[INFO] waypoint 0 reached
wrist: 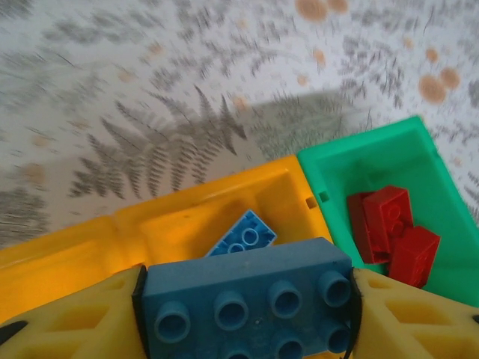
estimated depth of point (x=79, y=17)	10.4 inches
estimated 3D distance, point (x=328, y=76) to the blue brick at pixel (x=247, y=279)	11.7 inches
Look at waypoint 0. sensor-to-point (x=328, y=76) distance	12.7 inches
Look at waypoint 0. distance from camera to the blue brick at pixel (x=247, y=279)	3.2 inches
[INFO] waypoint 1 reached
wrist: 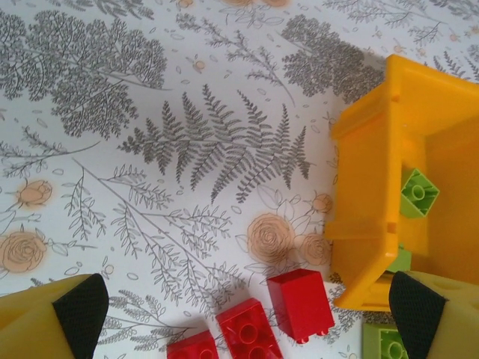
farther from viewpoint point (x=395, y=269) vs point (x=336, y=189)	point (x=336, y=189)
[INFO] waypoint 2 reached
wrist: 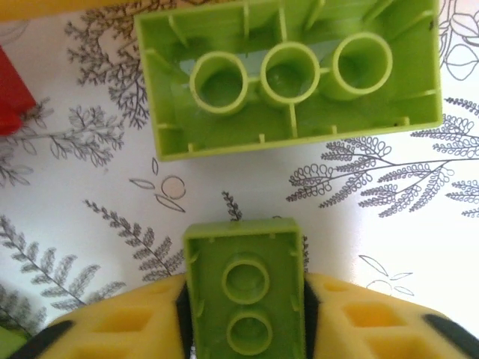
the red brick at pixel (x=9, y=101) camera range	3.0 inches
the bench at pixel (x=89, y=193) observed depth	3.6 inches
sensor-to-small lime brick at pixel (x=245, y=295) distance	3.2 inches
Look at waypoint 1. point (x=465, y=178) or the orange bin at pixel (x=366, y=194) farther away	point (x=465, y=178)
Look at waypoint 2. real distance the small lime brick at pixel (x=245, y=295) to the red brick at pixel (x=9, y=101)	3.3 inches
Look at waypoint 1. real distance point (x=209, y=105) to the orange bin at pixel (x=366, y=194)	5.7 inches
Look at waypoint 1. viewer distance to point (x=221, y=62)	10.2 inches
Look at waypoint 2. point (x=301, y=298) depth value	3.1 inches
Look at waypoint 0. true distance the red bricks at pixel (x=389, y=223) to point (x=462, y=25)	14.2 inches
